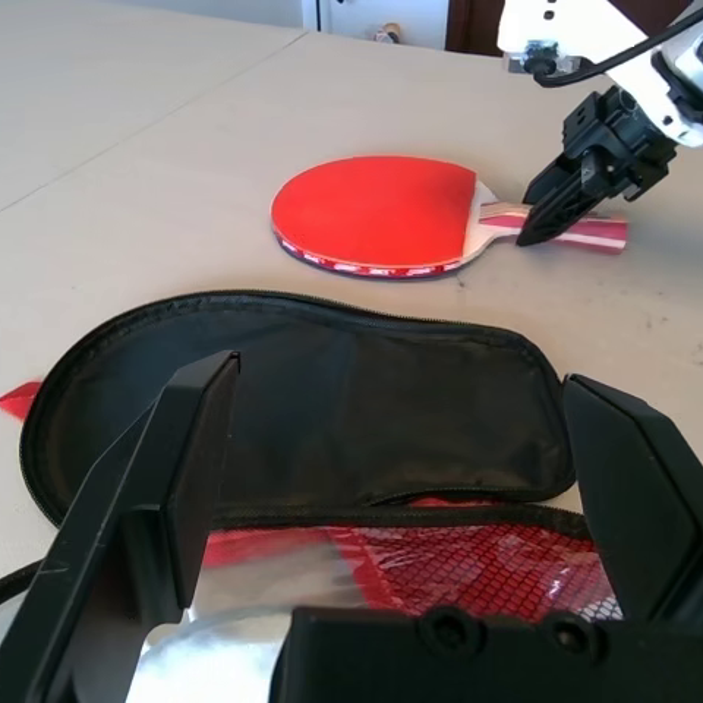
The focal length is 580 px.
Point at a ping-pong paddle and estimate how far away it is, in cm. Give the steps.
Position in the image: (361, 216)
Opposite edges: (273, 216), (525, 216)
Size in pixels = 525 - 273 = 252 px
True size ~ 17.9 cm
Distance from the camera = focal length * true size / size in pixels = 580 * 17.9 / 252 = 41.2 cm
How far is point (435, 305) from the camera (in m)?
0.366
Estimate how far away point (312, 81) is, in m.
0.614
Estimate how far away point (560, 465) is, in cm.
27.0
